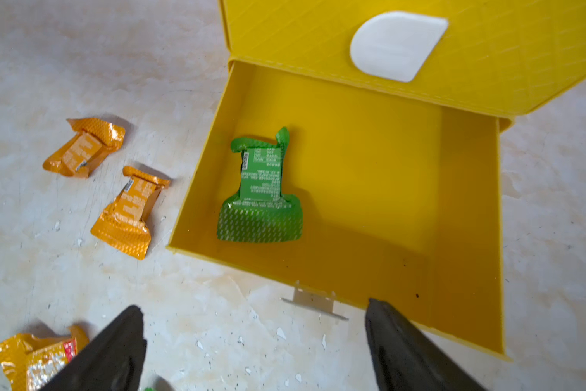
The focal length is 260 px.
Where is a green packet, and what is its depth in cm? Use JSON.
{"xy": [261, 214], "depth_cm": 19.9}
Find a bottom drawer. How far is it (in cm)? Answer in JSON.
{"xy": [390, 164], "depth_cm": 22.2}
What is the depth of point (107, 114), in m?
0.35
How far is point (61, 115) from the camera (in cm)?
34.9
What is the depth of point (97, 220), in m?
0.29
